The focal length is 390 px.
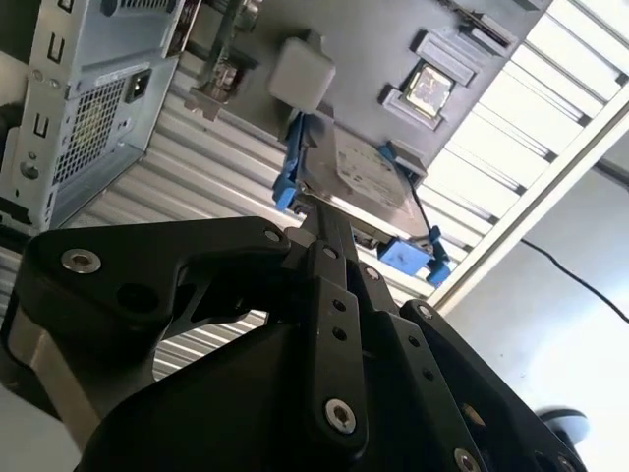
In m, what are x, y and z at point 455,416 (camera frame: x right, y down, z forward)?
(0.026, 0.034, 0.072)

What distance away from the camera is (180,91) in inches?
13.19

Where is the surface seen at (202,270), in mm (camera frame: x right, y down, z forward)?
(-25, 8, 87)

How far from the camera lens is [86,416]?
61 millimetres

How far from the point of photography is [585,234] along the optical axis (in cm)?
90.9

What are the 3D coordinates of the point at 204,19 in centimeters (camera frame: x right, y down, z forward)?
(-8.7, -17.2, 30.6)

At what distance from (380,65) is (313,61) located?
0.486 feet

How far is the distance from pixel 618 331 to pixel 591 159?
3.937 feet

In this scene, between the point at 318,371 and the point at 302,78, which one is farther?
the point at 302,78

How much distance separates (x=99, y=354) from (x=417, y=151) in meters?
0.331

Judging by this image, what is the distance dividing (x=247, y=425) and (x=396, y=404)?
0.100ft

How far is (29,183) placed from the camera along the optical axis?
196mm

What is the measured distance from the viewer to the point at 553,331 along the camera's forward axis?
1.248 m

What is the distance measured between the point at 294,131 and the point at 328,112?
0.040 metres

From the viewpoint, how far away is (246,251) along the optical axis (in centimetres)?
9.4

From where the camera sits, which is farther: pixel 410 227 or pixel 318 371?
pixel 410 227

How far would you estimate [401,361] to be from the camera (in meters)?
0.082

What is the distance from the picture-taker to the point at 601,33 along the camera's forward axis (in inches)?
12.28

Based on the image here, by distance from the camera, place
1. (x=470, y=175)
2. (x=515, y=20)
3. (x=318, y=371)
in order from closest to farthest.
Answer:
(x=318, y=371) < (x=515, y=20) < (x=470, y=175)

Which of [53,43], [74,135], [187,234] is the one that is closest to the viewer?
[187,234]

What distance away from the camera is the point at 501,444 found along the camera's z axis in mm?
80

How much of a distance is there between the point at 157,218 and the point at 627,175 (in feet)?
1.998

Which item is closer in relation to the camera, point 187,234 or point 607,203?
point 187,234
